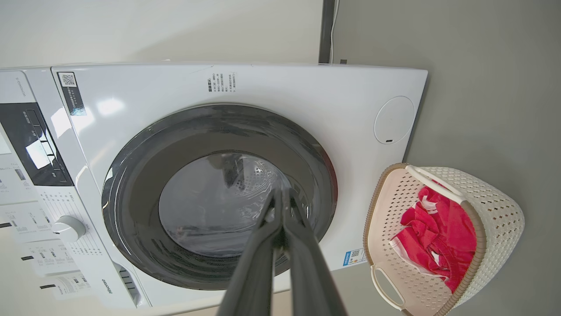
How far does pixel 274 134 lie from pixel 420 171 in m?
0.257

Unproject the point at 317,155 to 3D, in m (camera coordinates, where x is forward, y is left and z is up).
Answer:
(0.439, -0.074, 0.044)

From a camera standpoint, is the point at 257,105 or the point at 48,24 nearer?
the point at 257,105

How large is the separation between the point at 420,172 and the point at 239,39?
2.301 feet

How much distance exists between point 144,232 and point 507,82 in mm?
694

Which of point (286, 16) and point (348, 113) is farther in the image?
point (286, 16)

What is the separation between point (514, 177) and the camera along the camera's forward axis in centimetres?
33.6

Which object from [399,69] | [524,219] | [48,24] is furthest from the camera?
[48,24]

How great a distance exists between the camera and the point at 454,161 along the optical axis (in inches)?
17.23

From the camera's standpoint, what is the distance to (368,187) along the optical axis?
0.561 meters

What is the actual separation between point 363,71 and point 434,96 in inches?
7.22

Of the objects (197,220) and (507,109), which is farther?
(197,220)

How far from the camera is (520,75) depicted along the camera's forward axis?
0.309 m

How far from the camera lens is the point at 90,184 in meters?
0.406

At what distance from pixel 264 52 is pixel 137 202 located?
0.649 meters

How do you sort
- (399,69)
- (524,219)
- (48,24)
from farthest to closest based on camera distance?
1. (48,24)
2. (399,69)
3. (524,219)

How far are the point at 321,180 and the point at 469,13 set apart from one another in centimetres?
40.0

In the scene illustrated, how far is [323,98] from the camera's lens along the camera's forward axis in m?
0.419

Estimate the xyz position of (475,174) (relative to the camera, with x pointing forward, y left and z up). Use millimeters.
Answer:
(402, -367, 4)

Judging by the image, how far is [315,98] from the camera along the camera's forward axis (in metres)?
0.417

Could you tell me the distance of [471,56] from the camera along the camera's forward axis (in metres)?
0.376

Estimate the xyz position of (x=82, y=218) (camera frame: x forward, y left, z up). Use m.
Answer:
(0.438, 0.406, -0.085)

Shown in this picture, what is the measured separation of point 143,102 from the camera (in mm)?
358
